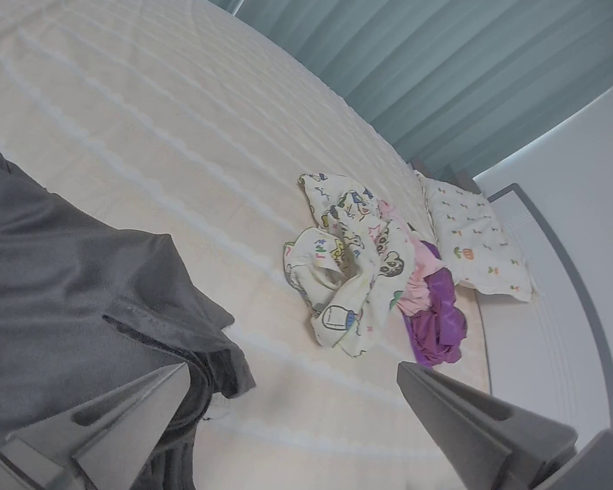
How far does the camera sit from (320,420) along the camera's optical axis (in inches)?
7.95

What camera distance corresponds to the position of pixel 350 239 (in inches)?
10.51

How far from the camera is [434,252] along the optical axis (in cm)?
38.3

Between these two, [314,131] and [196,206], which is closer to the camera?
[196,206]

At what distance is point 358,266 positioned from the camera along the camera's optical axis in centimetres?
23.3

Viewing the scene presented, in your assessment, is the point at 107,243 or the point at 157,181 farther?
the point at 157,181

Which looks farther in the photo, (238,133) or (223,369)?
(238,133)

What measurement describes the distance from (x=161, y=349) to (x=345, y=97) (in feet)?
4.883

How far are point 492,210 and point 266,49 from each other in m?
1.253

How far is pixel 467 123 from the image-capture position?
1136mm

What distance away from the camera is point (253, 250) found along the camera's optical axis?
0.810 feet

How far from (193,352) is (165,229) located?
12.3 cm

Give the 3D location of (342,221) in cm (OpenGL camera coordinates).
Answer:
(4.5, 2.9, -28.7)

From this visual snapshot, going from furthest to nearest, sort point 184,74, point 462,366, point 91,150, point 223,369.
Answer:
point 462,366 > point 184,74 > point 91,150 > point 223,369

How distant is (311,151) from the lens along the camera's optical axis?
0.457 meters

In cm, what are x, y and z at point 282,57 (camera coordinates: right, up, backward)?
(-8.2, 74.8, -75.4)

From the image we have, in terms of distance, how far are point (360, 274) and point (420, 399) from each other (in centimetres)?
15.5

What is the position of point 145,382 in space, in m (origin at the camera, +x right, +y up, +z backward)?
(-0.061, -0.052, -0.066)

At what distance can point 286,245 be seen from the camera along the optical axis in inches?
10.38

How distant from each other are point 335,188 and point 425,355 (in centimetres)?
34.9

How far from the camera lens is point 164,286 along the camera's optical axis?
0.490 feet

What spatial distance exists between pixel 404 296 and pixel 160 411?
0.389 metres

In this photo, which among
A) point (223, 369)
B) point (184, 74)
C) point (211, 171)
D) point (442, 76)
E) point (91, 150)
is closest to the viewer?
point (223, 369)
